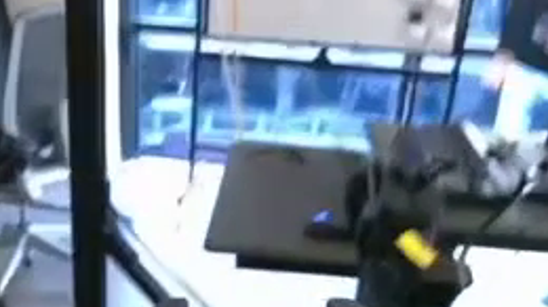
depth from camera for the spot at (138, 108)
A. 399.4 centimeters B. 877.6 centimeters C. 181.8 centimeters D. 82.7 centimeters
A
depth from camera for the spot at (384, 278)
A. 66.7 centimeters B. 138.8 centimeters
A
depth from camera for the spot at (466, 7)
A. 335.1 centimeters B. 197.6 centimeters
A
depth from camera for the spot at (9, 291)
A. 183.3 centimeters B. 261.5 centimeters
B
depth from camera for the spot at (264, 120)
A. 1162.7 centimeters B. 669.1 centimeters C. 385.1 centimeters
C
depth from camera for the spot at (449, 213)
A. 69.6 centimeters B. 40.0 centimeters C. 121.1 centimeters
C
